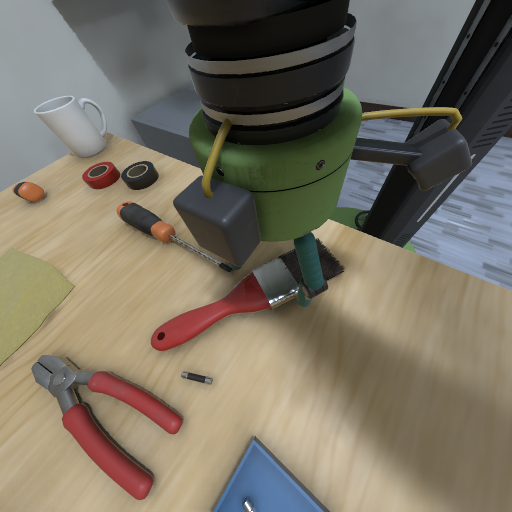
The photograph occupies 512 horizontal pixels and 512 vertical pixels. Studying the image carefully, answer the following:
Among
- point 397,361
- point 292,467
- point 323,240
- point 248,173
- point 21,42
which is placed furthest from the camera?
point 21,42

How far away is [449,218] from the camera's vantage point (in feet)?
3.596

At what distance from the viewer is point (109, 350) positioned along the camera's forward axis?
0.217 meters

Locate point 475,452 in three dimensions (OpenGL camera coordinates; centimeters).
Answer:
(16.2, -14.5, -14.5)

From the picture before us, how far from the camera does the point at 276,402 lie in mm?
175

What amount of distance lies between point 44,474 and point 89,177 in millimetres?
422

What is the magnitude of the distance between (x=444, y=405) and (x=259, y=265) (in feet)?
0.678

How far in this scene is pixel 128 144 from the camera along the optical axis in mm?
474

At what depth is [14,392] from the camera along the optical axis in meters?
0.206

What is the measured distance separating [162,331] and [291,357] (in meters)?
0.135

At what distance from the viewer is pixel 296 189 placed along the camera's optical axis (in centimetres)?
8.5

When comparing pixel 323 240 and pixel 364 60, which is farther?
pixel 364 60

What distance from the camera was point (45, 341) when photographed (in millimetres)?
232

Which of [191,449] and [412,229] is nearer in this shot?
[191,449]

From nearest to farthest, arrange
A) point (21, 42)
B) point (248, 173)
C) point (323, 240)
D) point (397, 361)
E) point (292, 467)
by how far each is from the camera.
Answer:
point (248, 173) → point (292, 467) → point (397, 361) → point (323, 240) → point (21, 42)

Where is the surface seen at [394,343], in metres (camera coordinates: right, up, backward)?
(0.132, -0.084, -0.188)

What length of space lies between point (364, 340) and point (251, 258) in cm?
15.3

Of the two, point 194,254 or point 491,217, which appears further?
point 491,217

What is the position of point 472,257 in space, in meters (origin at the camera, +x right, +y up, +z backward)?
(1.060, -0.007, -0.962)

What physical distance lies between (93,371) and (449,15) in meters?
2.298

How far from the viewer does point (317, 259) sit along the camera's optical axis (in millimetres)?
130

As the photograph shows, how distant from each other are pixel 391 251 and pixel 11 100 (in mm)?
921

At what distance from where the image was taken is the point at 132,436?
0.174 meters
